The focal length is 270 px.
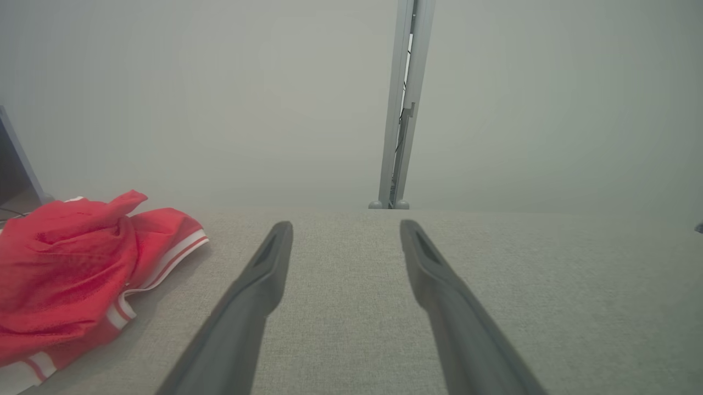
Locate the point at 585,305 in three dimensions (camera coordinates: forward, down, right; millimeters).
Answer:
(271, 98, 243)

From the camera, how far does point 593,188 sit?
0.751 meters

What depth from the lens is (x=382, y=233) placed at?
1.264 ft

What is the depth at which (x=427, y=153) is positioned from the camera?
0.701 m

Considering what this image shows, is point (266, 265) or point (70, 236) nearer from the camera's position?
point (266, 265)

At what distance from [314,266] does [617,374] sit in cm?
29.2

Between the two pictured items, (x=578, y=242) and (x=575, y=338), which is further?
(x=578, y=242)

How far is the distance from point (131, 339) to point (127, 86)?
0.634 meters

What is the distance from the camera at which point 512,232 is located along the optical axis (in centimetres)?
40.0

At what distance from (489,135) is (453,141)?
88mm

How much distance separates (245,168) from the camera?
0.700 metres

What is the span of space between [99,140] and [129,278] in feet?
2.160

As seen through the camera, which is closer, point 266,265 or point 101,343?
point 266,265

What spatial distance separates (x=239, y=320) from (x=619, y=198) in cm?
108.3

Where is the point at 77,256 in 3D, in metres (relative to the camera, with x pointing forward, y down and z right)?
(0.187, 0.032, -0.201)

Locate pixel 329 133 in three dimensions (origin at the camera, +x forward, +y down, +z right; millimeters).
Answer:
(660, -193, -54)

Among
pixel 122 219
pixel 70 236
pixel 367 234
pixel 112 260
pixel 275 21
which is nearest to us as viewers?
pixel 70 236

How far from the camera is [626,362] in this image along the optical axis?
0.218 meters

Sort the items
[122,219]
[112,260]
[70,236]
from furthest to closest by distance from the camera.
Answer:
[122,219], [112,260], [70,236]

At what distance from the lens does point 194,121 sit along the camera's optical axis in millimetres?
637

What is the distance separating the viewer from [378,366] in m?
0.213

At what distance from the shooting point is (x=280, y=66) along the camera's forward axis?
58.5cm

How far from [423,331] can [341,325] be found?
74 millimetres
